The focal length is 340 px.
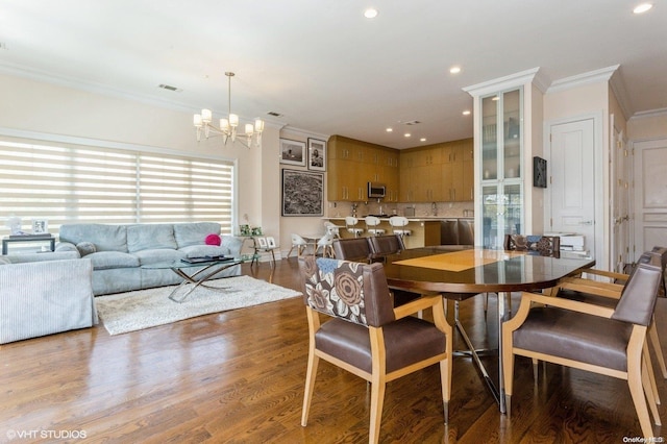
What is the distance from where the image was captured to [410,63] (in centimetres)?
414

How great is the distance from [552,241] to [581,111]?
2800 millimetres

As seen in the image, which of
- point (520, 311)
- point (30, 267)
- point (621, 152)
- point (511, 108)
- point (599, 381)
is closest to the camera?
point (520, 311)

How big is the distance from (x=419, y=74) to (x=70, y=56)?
4.26 meters

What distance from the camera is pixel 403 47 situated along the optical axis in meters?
3.74

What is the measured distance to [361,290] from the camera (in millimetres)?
1358

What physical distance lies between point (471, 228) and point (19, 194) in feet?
27.3

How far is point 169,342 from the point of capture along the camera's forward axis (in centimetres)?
272

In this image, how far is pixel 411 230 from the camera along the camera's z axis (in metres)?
6.62

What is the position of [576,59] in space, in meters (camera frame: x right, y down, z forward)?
(2.88, -1.92, 4.02)

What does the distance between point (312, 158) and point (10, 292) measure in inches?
232

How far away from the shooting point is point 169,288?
4.55m

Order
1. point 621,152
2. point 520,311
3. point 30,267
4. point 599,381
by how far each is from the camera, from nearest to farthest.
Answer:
point 520,311 < point 599,381 < point 30,267 < point 621,152

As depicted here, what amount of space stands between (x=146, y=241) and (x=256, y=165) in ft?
8.44

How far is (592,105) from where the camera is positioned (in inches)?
176

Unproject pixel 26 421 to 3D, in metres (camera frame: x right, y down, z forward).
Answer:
(-1.51, 0.98, 1.67)

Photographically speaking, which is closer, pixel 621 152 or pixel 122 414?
pixel 122 414

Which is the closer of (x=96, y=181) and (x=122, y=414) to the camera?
(x=122, y=414)

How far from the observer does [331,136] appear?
799 centimetres

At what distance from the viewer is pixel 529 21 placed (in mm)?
3223

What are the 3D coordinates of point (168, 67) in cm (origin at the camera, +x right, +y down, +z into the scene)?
(-207, -194, 425)

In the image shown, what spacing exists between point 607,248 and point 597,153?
1257 mm

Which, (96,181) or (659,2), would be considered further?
(96,181)
